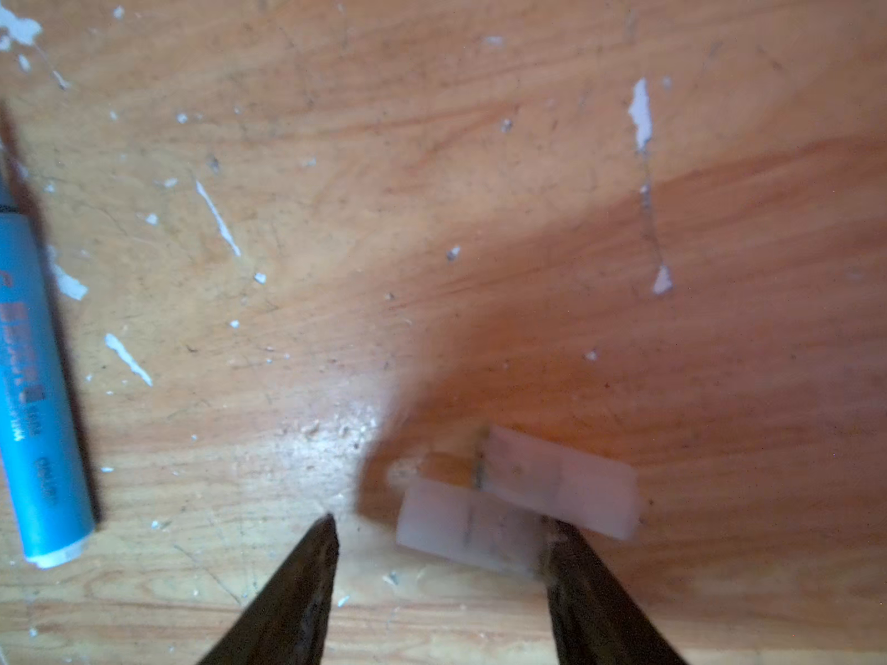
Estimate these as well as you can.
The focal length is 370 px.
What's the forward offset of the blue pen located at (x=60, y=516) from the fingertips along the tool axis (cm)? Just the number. 1.5
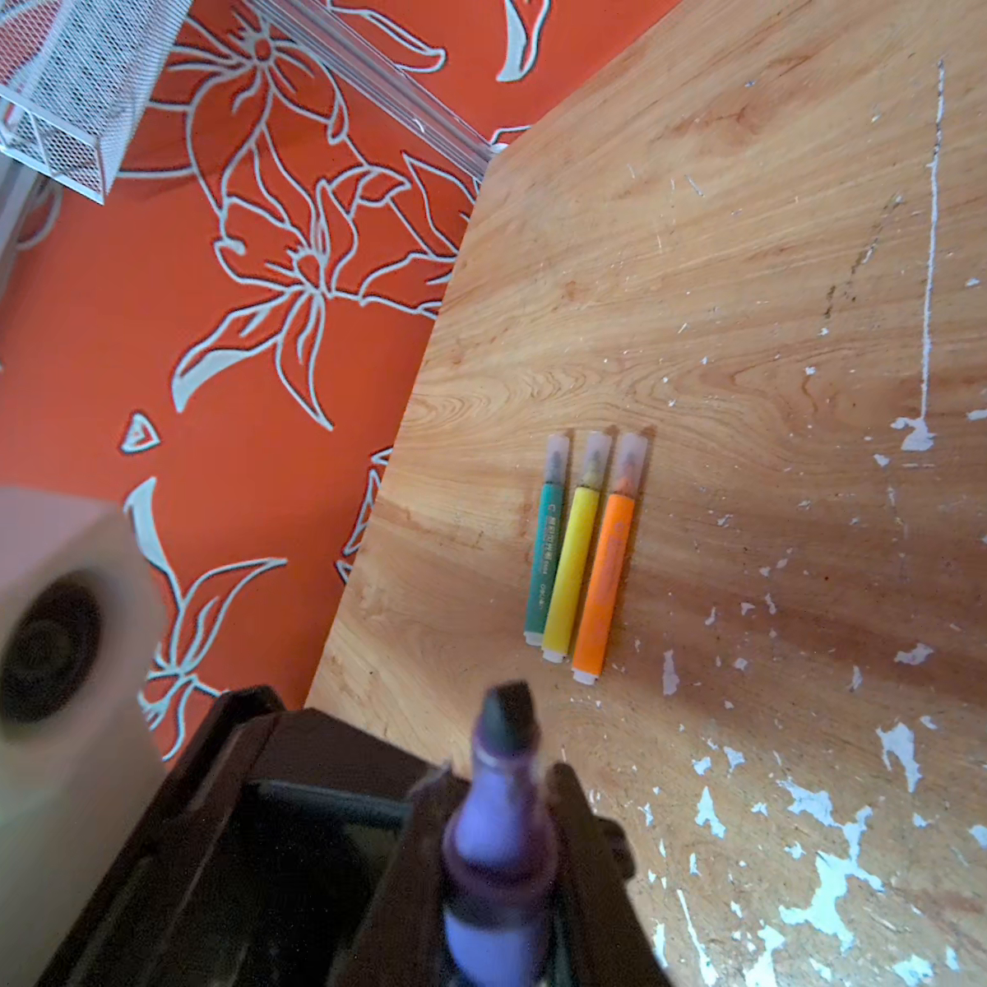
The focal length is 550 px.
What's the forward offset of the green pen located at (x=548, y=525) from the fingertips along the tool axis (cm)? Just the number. 24.9
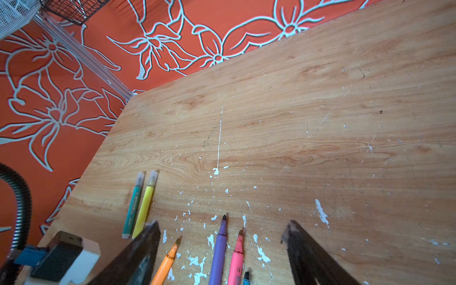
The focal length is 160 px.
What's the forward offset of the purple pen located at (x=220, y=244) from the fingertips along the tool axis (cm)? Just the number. 7.5
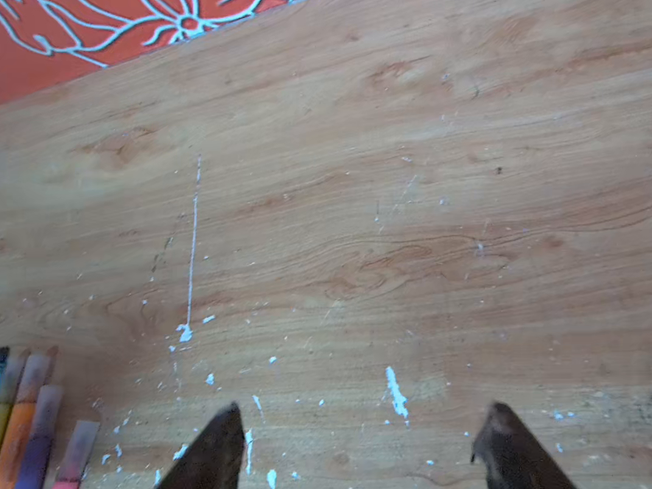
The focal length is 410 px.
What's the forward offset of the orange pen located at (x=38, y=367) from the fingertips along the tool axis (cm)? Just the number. 18.7
